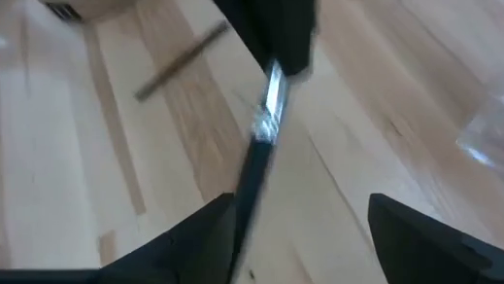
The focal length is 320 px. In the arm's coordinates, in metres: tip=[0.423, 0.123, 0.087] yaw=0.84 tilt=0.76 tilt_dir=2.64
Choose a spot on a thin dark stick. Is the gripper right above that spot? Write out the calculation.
Thin dark stick: pixel (185, 58)
Where the gripper would land: (323, 236)
Error right in the picture: about -0.113 m
Error up in the picture: about 0.157 m
Picture right, in the arm's axes = (cos(yaw), sin(yaw)) = (cos(0.84), sin(0.84)) = (0.667, 0.745)
Picture up, in the arm's axes = (-sin(yaw), cos(yaw)) = (-0.745, 0.667)
Move = error right * picture right + error up * picture up = -0.113 * (0.667, 0.745) + 0.157 * (-0.745, 0.667) = (-0.192, 0.021) m
New position = tip + move = (0.423, 0.123) + (-0.192, 0.021) = (0.231, 0.144) m
Distance to move = sqrt((-0.192)^2 + 0.021^2) = 0.193 m
Lined up (within 0.02 m)? 0.193 >= 0.02, so no
